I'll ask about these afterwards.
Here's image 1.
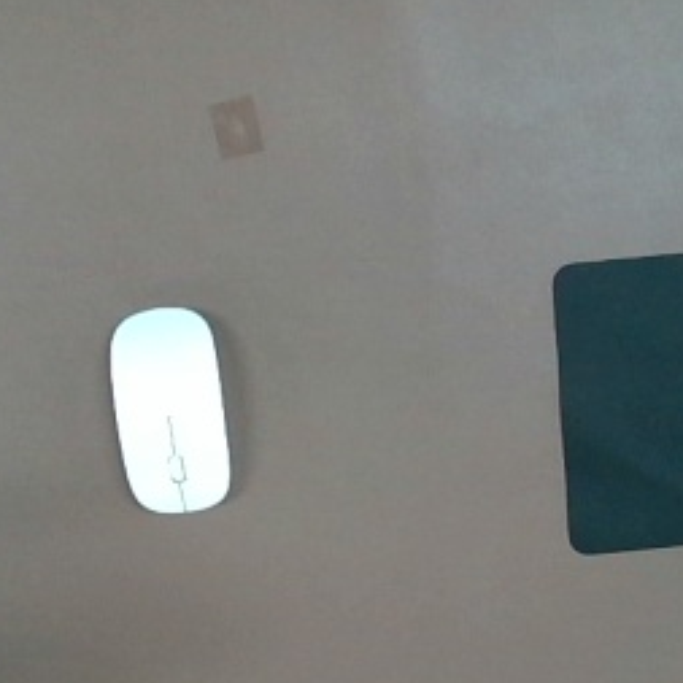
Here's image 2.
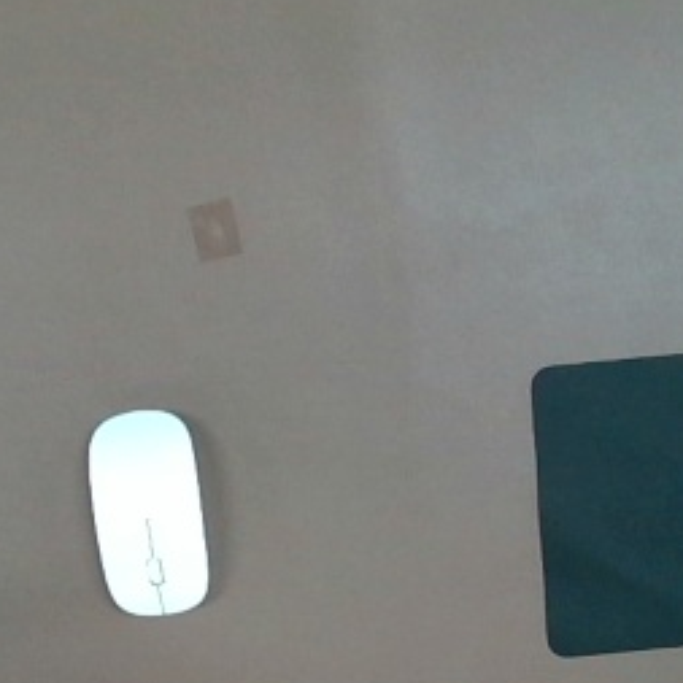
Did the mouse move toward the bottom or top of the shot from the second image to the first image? top
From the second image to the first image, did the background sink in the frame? no
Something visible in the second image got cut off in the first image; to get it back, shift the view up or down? up
